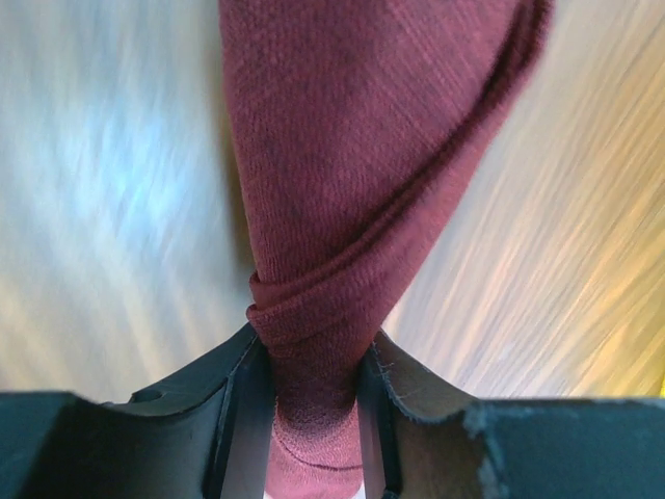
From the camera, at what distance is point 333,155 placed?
0.094 m

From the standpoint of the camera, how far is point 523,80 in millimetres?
110

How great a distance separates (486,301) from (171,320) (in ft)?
0.429

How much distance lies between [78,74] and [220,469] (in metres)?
0.099

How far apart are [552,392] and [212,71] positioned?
0.242 metres

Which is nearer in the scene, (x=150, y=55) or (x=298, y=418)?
(x=150, y=55)

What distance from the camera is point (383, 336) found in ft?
0.380

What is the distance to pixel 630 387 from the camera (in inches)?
9.85

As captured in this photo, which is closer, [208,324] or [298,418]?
[298,418]

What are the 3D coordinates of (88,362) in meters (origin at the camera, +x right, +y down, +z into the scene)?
(-0.097, 0.042, 0.155)

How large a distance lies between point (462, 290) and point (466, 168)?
75 millimetres

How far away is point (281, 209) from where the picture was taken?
0.101 meters

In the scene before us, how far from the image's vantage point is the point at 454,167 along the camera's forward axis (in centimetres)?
10.6

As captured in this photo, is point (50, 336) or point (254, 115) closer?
point (254, 115)

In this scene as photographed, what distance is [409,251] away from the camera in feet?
0.354

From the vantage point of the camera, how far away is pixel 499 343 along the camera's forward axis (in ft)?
0.648

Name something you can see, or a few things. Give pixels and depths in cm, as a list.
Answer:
- napkin (353,166): 9.5 cm

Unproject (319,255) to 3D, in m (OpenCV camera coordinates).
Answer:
(-0.005, 0.001, 0.105)
